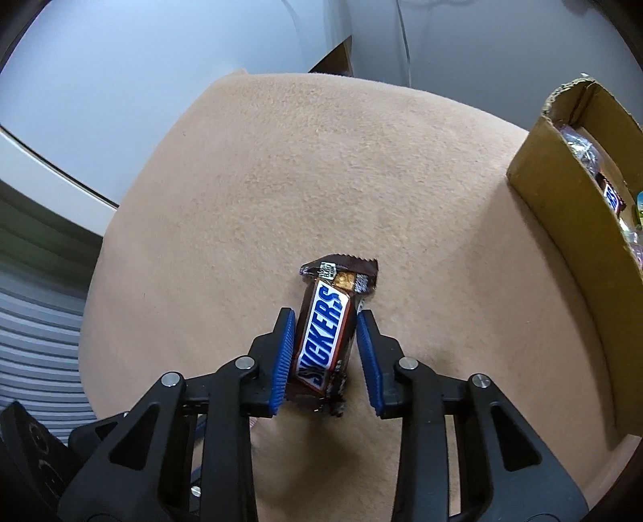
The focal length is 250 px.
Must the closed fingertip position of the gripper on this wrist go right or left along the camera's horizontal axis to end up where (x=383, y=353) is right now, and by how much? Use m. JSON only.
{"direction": "right", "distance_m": 0.022}

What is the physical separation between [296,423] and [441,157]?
186 millimetres

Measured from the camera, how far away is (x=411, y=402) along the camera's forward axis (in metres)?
0.061

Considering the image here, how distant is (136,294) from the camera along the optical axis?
6.68 inches

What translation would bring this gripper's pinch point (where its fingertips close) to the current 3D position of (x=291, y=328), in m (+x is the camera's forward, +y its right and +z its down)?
(-0.017, -0.016, -0.001)

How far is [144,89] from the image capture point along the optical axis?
0.182 metres

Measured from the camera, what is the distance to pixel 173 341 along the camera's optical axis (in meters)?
0.147

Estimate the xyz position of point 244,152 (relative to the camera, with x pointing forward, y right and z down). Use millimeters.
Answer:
(183, -65, -82)

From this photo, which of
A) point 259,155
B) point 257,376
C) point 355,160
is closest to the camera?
point 257,376

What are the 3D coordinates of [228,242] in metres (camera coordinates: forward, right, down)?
(0.160, -0.065, -0.008)

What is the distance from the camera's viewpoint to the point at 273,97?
20.0 centimetres

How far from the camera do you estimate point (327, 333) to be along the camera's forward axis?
11.3 cm

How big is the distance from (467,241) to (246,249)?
0.136 metres

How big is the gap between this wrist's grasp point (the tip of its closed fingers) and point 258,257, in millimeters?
58

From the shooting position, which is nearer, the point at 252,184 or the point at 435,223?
the point at 435,223

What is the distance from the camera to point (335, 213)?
14.7cm

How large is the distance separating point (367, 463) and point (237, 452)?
9.9 cm

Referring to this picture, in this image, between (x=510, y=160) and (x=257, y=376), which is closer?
(x=257, y=376)

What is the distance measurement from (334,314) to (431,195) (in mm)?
90

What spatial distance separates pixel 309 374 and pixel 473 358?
0.086m

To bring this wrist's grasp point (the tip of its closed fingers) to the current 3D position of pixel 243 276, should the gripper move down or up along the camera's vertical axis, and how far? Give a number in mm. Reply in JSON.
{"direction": "up", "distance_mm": 22}

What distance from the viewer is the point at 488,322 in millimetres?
108

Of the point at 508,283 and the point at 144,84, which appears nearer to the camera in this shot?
the point at 508,283

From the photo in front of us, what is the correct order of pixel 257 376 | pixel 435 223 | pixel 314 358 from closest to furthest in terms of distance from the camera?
pixel 257 376 → pixel 314 358 → pixel 435 223

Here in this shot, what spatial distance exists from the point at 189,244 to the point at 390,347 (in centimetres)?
15.6

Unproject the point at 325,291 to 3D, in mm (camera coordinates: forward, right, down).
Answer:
(121, 1, 19)

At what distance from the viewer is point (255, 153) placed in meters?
0.180
